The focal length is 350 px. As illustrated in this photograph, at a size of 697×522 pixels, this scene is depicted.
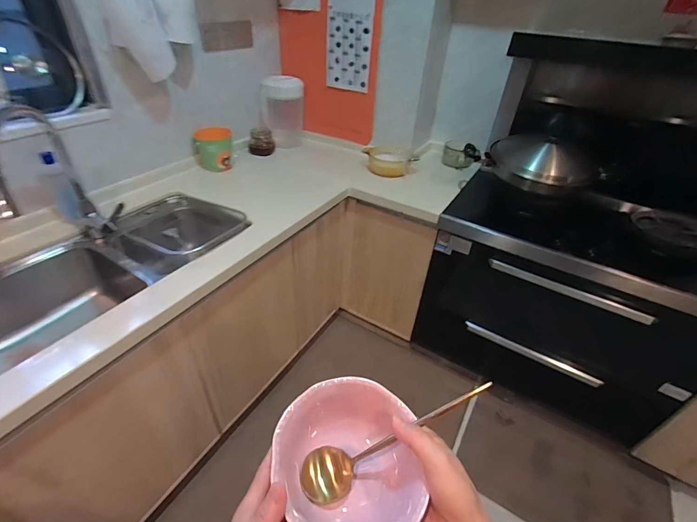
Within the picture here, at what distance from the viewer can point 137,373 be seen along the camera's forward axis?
0.836 metres

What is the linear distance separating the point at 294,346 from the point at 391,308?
477 mm

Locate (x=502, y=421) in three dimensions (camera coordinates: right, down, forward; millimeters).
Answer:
(640, 673, 1471)

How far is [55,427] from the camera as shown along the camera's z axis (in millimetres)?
700

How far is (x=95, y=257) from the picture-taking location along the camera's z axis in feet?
3.331

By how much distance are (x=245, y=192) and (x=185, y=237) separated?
1.456 ft

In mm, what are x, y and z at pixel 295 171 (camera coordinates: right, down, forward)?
(-259, -433, 1699)

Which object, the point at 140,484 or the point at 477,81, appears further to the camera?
the point at 477,81

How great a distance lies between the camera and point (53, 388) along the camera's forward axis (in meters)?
0.681

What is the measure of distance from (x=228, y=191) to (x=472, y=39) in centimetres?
117.3

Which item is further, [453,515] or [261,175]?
[261,175]

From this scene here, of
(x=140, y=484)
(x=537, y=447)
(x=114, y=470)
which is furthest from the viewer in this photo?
(x=537, y=447)

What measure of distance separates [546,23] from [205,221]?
57.19 inches

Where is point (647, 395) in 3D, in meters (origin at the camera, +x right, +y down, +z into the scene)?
(1.017, 0.461, 1.208)

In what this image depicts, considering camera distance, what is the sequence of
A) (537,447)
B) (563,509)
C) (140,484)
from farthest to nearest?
(537,447) > (563,509) > (140,484)

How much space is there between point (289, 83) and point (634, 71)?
1.357 m

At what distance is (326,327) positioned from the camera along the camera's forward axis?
1.701 metres

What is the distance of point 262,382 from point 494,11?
1668 millimetres

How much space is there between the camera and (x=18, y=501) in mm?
699

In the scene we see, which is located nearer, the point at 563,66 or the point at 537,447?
the point at 537,447

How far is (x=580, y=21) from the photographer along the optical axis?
1289 millimetres

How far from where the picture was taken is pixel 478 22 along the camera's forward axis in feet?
4.573

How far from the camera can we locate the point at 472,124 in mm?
1541
